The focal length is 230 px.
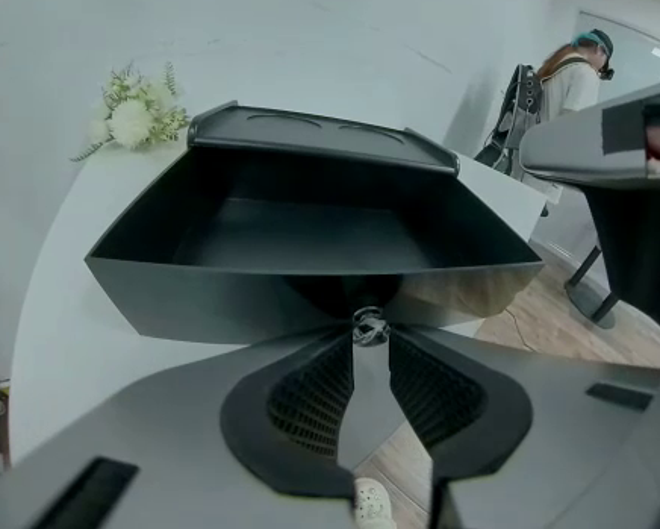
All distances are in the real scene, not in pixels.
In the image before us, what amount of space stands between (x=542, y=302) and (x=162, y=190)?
2093 millimetres

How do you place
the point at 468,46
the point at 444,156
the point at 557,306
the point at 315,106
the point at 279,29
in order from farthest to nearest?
the point at 557,306 > the point at 468,46 > the point at 315,106 > the point at 279,29 > the point at 444,156

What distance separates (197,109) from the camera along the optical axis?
390 mm

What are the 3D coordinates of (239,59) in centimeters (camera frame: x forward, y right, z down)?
(35.7, -21.1, -41.1)

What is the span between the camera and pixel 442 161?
7.48 inches

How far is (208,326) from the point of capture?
12.9 cm

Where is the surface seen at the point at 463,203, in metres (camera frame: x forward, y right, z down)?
(0.167, 0.112, -0.048)

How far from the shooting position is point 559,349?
102.1cm

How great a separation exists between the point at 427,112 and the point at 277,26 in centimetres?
71.2

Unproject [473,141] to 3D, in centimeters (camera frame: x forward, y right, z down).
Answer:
(119.0, 94.7, -79.9)

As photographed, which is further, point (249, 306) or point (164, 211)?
point (164, 211)

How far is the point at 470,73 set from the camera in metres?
0.738

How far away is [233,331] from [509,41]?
1854 mm

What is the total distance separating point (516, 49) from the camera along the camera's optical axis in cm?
79.1

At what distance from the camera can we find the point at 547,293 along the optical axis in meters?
1.397

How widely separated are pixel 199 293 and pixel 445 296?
0.429ft

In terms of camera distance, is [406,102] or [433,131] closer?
[406,102]

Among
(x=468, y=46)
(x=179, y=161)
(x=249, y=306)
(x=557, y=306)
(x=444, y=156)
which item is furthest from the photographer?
(x=557, y=306)

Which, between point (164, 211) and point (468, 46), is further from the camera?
point (468, 46)

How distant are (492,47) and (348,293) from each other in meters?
1.538

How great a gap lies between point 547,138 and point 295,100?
582mm

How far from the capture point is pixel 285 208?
20.5 centimetres

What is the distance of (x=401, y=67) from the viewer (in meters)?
0.557
